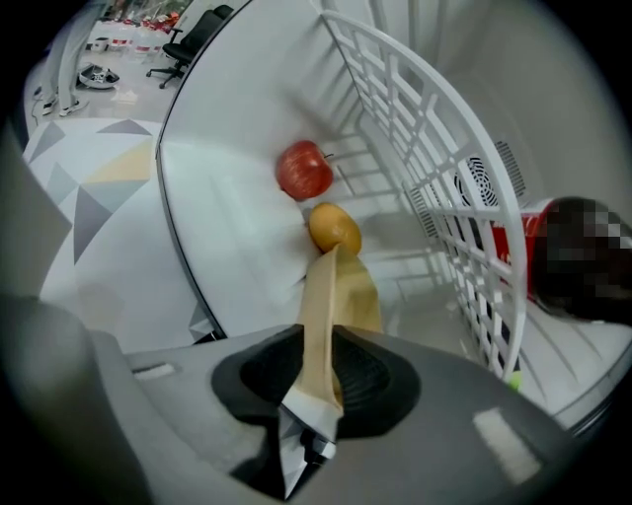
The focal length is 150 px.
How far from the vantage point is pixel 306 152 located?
17.4 centimetres

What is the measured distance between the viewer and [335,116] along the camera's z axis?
0.540ft

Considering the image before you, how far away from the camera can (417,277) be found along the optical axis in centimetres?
21.4

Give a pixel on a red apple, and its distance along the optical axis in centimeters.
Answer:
(303, 169), 17.9 centimeters

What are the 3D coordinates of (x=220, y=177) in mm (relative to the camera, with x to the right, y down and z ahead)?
(-97, -74, 126)

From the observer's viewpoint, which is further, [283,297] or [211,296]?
[283,297]

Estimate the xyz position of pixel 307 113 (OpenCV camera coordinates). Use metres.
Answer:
(-0.012, -0.168, 0.145)

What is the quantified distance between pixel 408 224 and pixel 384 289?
0.116 metres

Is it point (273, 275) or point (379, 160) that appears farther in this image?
point (379, 160)

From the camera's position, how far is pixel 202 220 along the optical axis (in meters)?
0.102

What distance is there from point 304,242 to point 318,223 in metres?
0.033

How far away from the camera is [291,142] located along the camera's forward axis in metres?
0.186

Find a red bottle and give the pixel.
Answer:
(578,258)

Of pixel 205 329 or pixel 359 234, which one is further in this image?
pixel 359 234

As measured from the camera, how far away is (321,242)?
8.13 inches

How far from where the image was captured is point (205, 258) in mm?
97

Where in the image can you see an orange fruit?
(336,228)

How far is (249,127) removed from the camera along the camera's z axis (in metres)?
0.131

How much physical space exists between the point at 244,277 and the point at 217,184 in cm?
9.3

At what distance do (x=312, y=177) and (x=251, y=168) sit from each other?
0.080 metres
